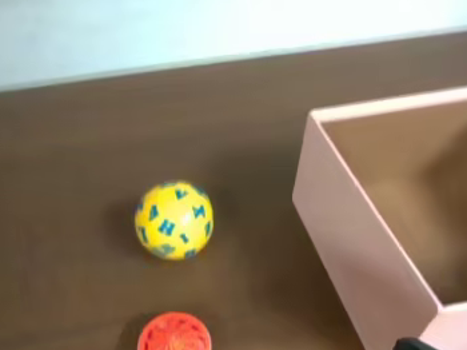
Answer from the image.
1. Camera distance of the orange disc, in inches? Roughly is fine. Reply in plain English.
Roughly 12 inches from the viewpoint.
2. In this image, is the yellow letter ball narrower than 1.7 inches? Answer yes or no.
No.
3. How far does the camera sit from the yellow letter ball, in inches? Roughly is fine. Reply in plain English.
13 inches or so.
